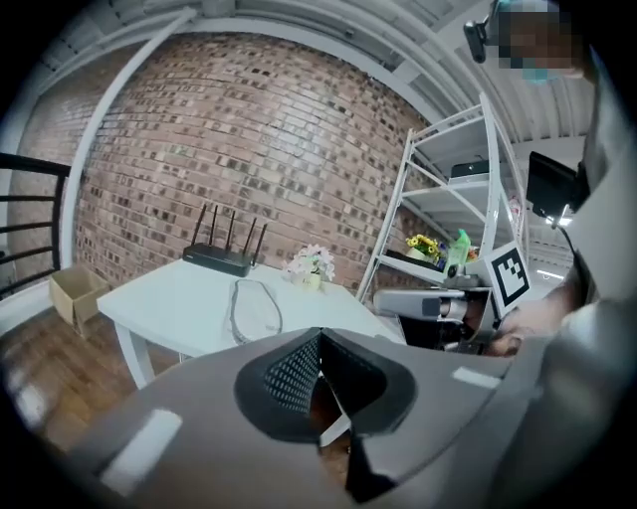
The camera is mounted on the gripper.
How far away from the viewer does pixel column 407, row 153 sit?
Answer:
83.6 cm
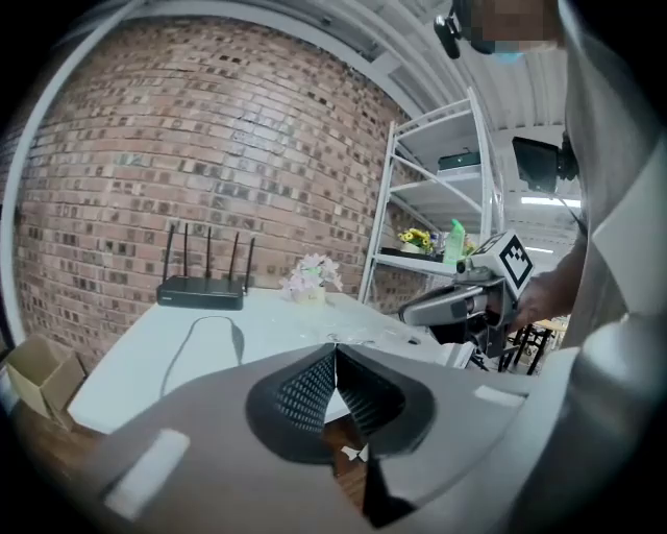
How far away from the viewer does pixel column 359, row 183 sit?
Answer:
86.8 cm
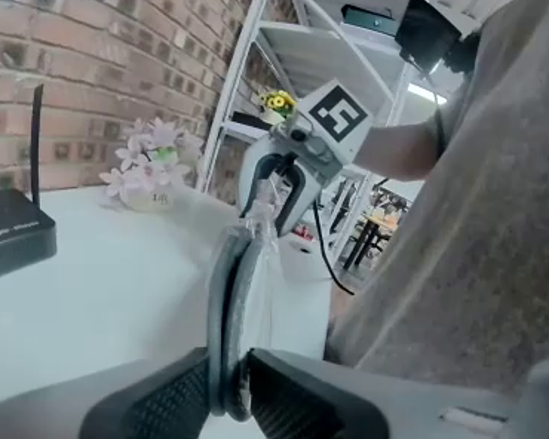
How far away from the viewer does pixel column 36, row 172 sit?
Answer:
21.9 cm
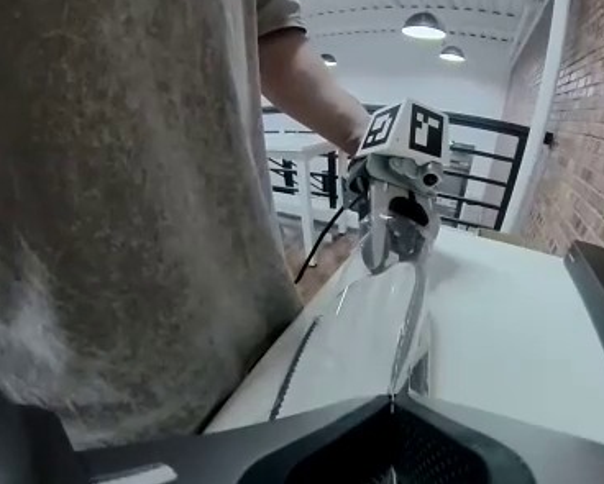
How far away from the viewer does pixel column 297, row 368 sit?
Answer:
21.6 cm
